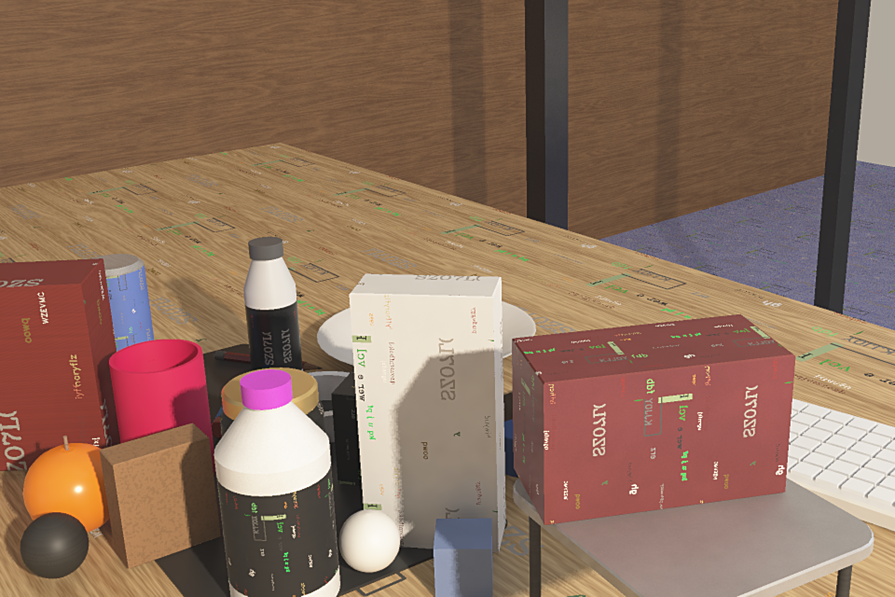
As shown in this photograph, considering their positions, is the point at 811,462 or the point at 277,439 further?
the point at 811,462

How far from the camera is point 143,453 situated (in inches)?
28.19

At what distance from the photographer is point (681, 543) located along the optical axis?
53.8cm

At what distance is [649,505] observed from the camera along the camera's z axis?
56.5 centimetres

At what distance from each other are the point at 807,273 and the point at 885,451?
3278 millimetres

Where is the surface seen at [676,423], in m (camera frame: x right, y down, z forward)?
(0.115, 0.062, 0.552)

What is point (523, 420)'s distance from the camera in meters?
0.579

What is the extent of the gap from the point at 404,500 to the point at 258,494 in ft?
0.400

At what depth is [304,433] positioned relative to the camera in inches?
25.71

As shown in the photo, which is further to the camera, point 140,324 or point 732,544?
point 140,324

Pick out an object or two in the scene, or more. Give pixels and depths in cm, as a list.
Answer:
- bottle [277, 495]: 64.1 cm
- ball [54, 545]: 70.4 cm

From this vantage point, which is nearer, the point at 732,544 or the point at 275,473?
the point at 732,544

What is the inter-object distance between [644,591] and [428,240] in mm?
967

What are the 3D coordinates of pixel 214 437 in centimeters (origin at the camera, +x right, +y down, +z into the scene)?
(-19.2, 11.5, 90.8)

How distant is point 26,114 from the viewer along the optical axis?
2915 mm

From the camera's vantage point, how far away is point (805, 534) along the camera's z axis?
0.541 metres

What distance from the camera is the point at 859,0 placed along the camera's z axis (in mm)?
2348

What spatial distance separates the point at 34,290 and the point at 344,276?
52.4 centimetres
